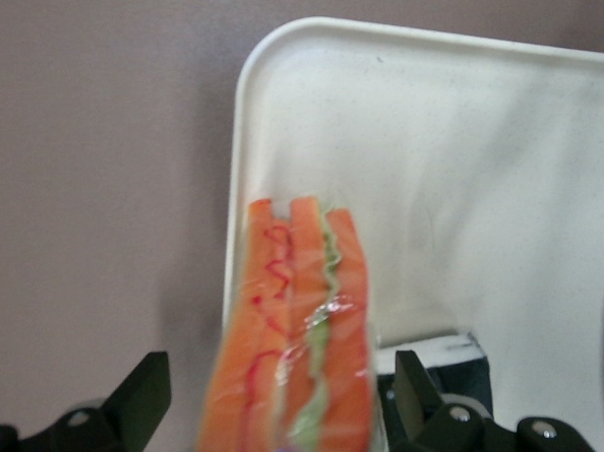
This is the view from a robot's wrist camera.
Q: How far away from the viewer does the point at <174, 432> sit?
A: around 0.216 meters
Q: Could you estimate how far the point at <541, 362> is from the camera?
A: around 0.204 meters
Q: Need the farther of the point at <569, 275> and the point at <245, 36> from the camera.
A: the point at <569, 275>
